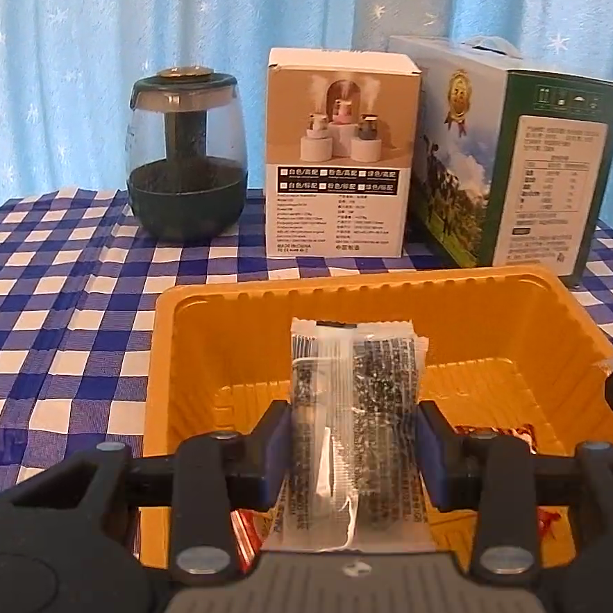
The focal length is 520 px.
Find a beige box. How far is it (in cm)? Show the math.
Pixel: (340, 111)
Edge pixels: (266, 151), (411, 157)
Size in the image = sqrt((411 - 266)^2 + (157 - 151)^2) = 145 px
Actual size ≈ 13.1 cm
Distance from the camera = focal length * actual size / size in the image = 520 * 13.1 / 145 = 47.0 cm
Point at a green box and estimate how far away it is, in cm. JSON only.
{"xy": [514, 139], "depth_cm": 38.2}
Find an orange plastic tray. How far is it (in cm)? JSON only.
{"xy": [514, 355], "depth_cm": 37.4}
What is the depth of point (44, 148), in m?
0.80
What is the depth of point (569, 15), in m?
0.59
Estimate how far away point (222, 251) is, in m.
0.49
